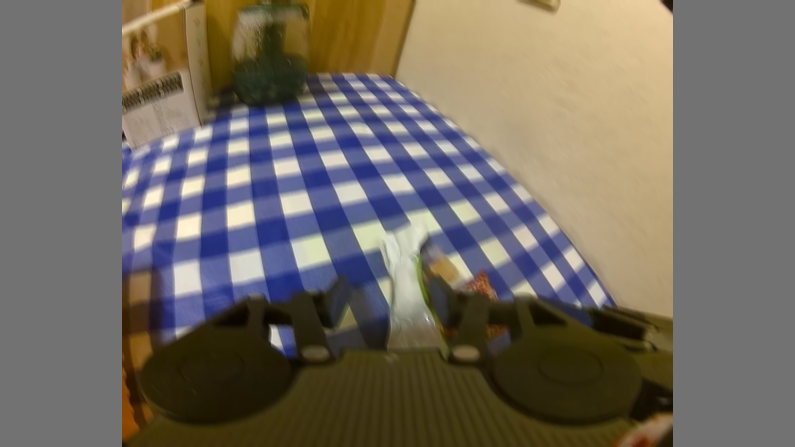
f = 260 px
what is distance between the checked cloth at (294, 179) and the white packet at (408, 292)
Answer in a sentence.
The real-world distance between the checked cloth at (294, 179) and the white packet at (408, 292) is approximately 15.9cm.
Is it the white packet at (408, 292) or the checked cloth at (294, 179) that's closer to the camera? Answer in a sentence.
Weighing the white packet at (408, 292) against the checked cloth at (294, 179) for camera distance, the nearer is the white packet.
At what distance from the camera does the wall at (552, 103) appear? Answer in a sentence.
The camera is separated from the wall at (552, 103) by 25.4cm.
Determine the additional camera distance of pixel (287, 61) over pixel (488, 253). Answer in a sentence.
Relative to pixel (488, 253), pixel (287, 61) is further back by 6.3cm.
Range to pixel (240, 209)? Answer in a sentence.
The distance between the camera and pixel (240, 209) comes out to 20.6cm.
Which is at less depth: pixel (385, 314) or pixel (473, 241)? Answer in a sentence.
In this photo, of pixel (385, 314) and pixel (473, 241), the one closer to the camera is pixel (385, 314).
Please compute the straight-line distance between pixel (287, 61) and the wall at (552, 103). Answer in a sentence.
Between pixel (287, 61) and the wall at (552, 103), the distance is 36.4cm.
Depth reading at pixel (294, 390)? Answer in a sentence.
Looking through the camera, pixel (294, 390) is about 4.5cm away.
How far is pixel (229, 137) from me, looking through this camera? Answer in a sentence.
The camera sees pixel (229, 137) at a depth of 26.9cm.
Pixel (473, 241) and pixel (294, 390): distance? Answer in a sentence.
The actual distance between pixel (473, 241) and pixel (294, 390) is close to 22.0cm.
